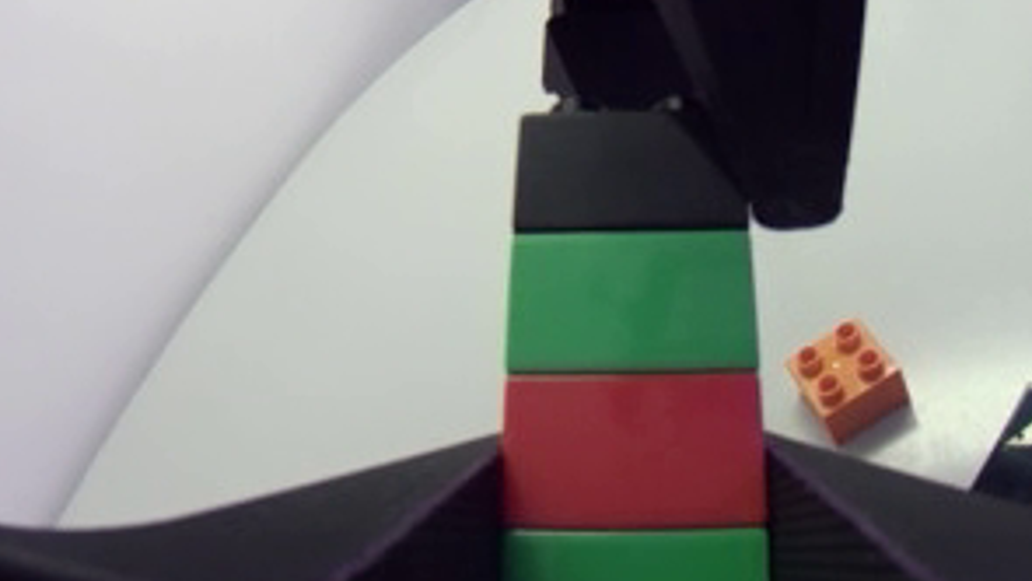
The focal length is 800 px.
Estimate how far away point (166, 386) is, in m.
0.545
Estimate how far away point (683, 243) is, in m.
0.108
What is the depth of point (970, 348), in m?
0.265
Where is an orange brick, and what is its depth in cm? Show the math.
Location: (848, 372)
Edge pixels: (810, 402), (885, 357)
Apparent span = √((885 - 810)² + (402 - 357)²) = 87 px
True span ≈ 2.9 cm
Distance = focal length × true span / apparent span = 800 × 2.9 / 87 = 26.7 cm
